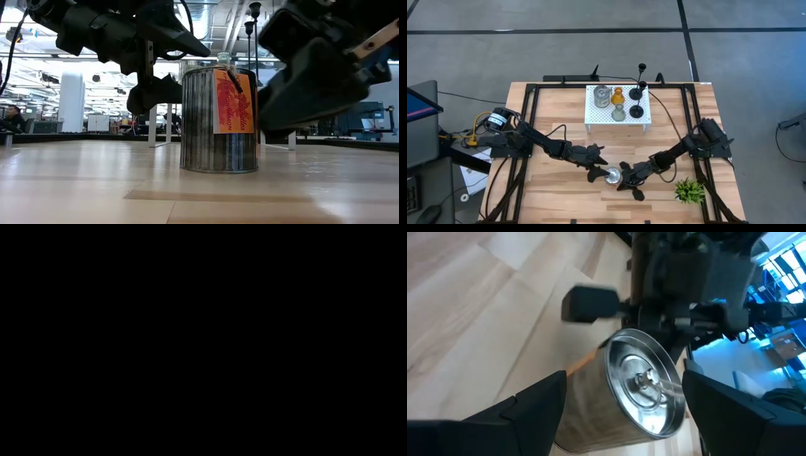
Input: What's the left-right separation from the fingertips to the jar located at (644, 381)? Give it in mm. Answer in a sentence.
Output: The sideways correction needed to align the end effector with the jar located at (644, 381) is 14 mm to the right.
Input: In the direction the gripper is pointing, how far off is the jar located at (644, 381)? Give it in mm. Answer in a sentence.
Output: The along-axis distance from the fingertips to the jar located at (644, 381) works out to 22 mm.
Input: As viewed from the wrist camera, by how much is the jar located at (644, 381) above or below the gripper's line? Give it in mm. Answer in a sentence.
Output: In the gripper frame, the vertical correction needed to align with the jar located at (644, 381) is 13 mm down.
